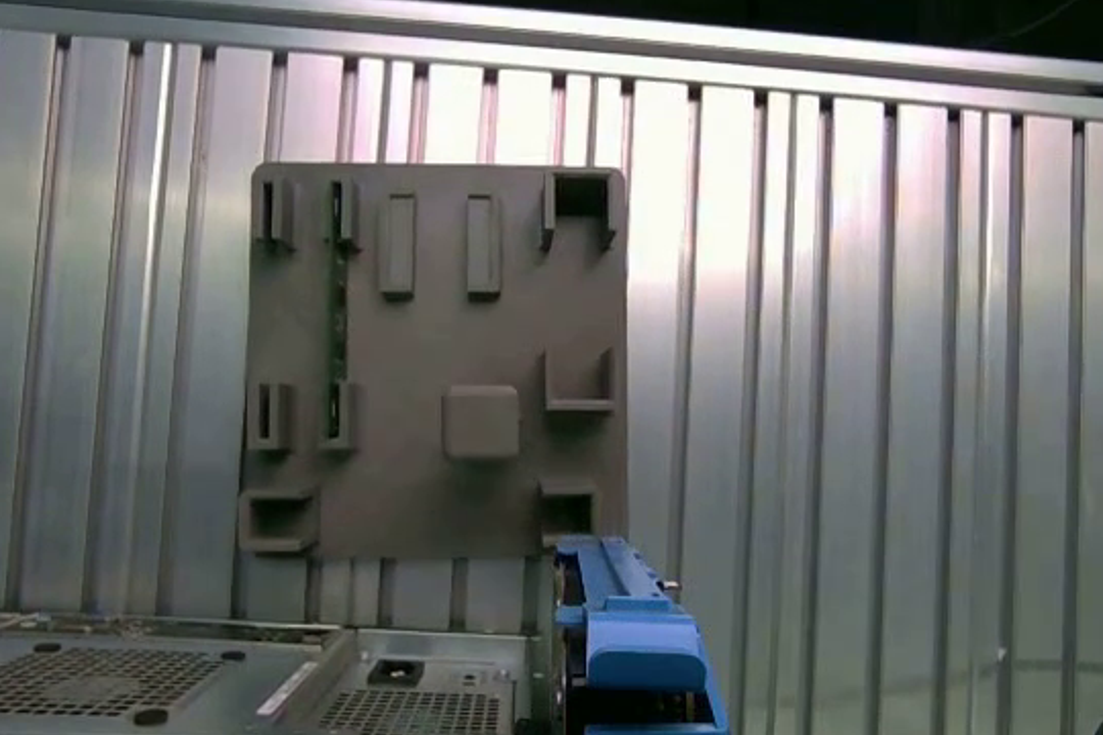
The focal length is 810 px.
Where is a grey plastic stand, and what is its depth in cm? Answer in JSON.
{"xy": [440, 329], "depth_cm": 44.1}
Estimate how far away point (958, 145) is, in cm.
48.5
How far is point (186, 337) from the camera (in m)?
0.44
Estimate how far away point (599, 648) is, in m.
0.11
